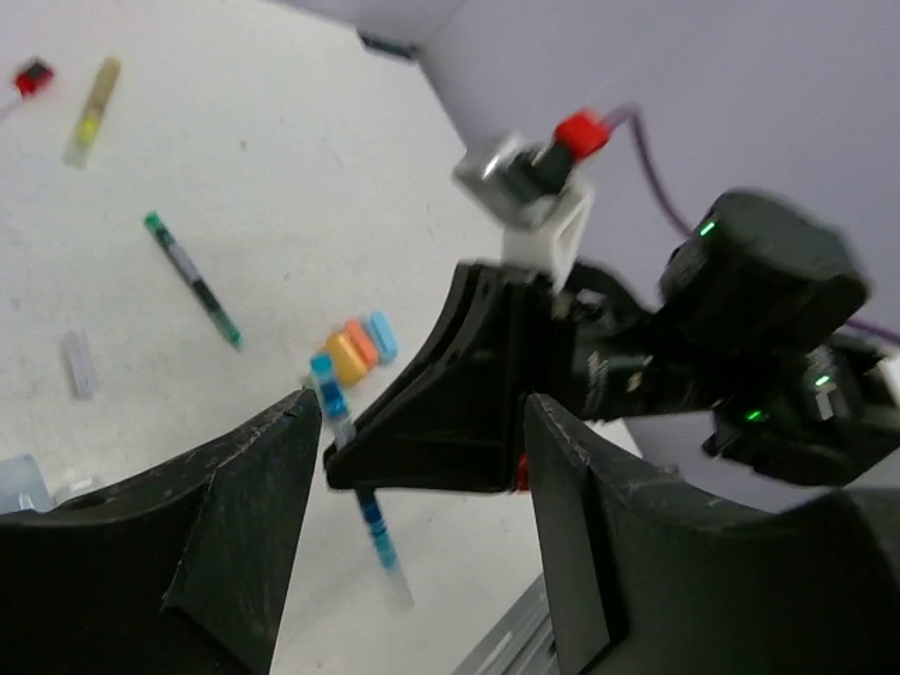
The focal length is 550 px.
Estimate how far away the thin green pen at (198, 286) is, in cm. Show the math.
Actual size ≈ 11.8 cm
Edge pixels: (148, 214), (240, 345)
Size in pixels = √((240 - 148)² + (345 - 214)²) = 160 px
Depth = focal length · actual size / size in pixels = 550 · 11.8 / 160 = 40.6 cm
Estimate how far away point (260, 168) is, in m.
0.510
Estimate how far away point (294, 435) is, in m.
0.126
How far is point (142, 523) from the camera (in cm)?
6.4
